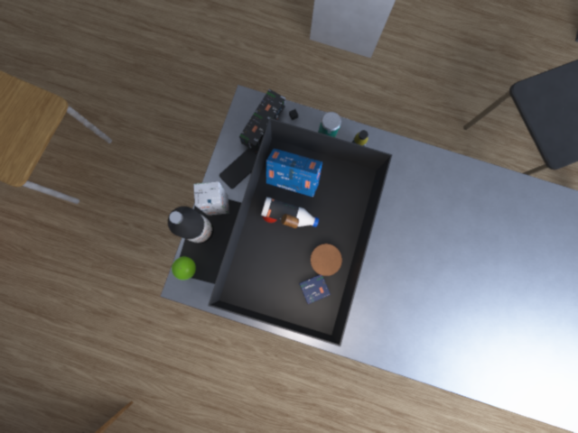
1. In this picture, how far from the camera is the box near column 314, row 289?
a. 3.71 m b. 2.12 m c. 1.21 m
c
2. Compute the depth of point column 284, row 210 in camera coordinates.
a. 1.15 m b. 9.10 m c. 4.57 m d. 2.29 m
a
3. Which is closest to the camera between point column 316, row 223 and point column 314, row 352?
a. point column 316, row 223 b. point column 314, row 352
a
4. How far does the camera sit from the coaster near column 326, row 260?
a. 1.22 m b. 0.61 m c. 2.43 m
a
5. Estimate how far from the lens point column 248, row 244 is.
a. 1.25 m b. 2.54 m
a
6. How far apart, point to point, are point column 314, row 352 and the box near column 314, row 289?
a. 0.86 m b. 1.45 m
a
